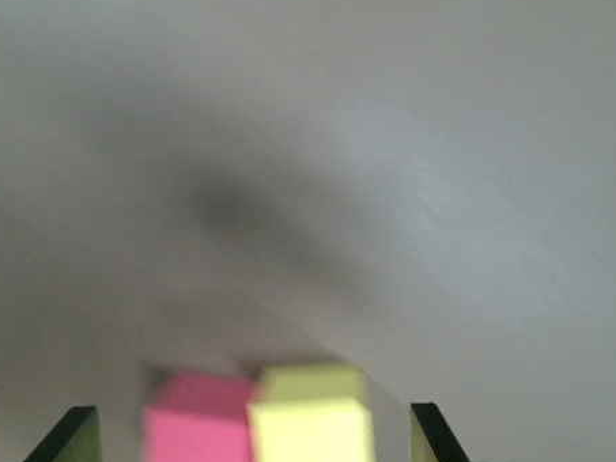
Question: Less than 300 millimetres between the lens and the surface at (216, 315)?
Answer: Nope.

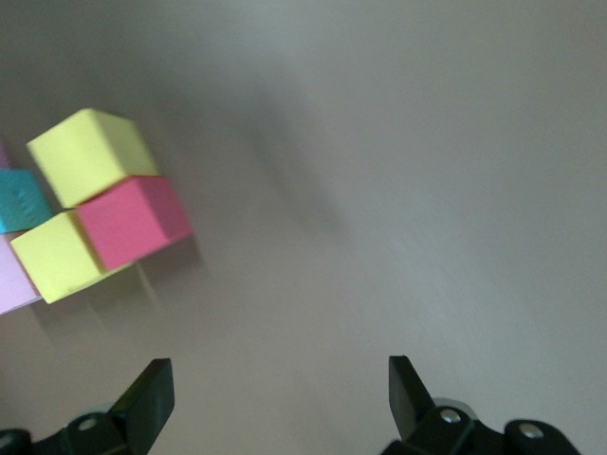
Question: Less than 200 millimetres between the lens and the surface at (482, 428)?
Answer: Yep.

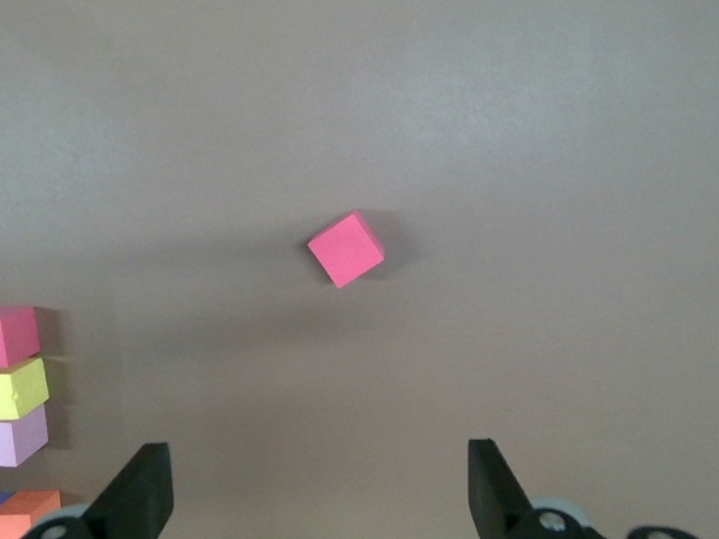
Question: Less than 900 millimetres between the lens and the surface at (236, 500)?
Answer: Yep.

